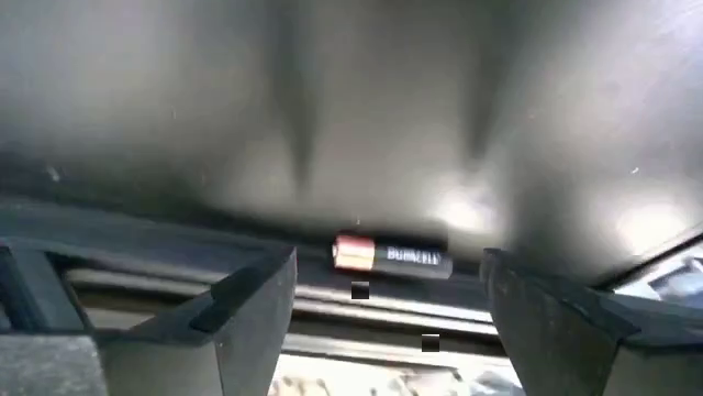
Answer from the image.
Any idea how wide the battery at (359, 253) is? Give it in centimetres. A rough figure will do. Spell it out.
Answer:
One centimetre
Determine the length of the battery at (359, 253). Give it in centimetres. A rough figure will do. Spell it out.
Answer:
Five centimetres
